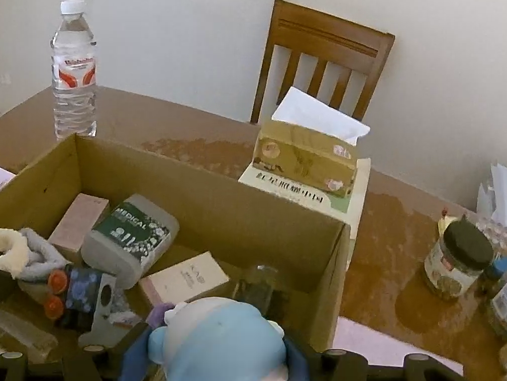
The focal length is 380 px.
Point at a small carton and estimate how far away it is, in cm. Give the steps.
Location: (197, 277)
Endpoints: (147, 300), (221, 269)
Size in pixels = √((221 − 147)² + (300 − 269)²) = 80 px
True size ≈ 7.8 cm
Depth = focal length × true size / size in pixels = 380 × 7.8 / 80 = 37.0 cm
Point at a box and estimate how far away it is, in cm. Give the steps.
Location: (294, 152)
Endpoints: (257, 140), (355, 172)
Size in pixels = √((355 − 257)² + (172 − 140)²) = 103 px
True size ≈ 13.2 cm
Depth = focal length × true size / size in pixels = 380 × 13.2 / 103 = 48.7 cm
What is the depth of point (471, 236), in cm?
37.7
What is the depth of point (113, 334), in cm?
25.4
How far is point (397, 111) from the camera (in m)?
1.074
